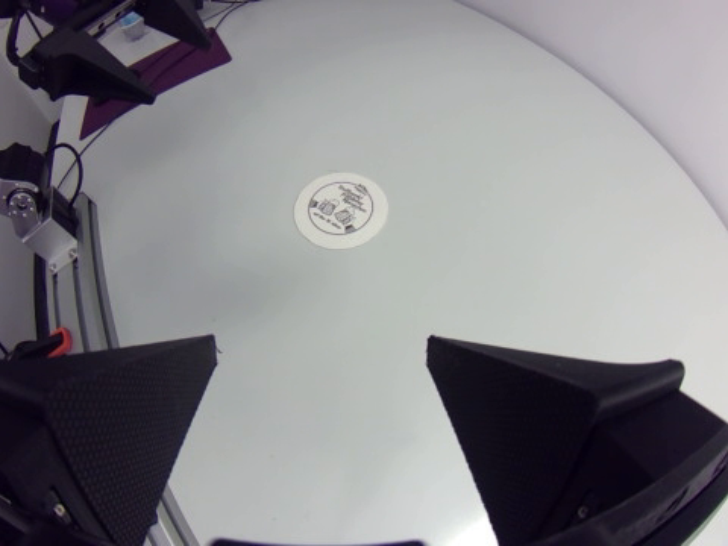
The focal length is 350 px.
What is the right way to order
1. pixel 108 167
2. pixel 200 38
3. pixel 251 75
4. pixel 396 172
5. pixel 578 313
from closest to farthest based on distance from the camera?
pixel 200 38 → pixel 578 313 → pixel 396 172 → pixel 108 167 → pixel 251 75

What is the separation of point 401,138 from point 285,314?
0.857 feet

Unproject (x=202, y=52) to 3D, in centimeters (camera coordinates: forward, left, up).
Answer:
(56.8, 33.5, 47.3)

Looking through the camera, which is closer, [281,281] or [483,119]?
[281,281]

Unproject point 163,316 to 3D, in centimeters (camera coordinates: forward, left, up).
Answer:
(32.1, 21.2, -4.9)

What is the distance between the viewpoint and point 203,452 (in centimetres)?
26.3

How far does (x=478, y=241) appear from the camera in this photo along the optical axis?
349mm

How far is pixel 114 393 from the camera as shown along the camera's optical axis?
5.3cm

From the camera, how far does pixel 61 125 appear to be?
20.37 inches

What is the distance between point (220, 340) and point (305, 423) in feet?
0.378

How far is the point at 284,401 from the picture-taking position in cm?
28.6

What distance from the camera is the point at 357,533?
0.769ft

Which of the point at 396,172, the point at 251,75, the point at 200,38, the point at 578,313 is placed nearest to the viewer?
the point at 200,38

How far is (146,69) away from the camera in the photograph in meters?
0.570

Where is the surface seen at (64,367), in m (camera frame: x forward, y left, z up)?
(0.046, 0.057, -0.020)

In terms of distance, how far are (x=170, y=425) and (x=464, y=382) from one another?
80 millimetres

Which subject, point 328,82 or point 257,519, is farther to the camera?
point 328,82

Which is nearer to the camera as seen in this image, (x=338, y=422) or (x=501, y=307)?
(x=338, y=422)

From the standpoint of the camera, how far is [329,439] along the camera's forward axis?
10.71 inches

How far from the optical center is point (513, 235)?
352 mm

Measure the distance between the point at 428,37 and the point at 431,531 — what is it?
2.438ft

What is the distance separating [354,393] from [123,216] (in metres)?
0.377

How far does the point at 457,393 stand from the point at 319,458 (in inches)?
8.66
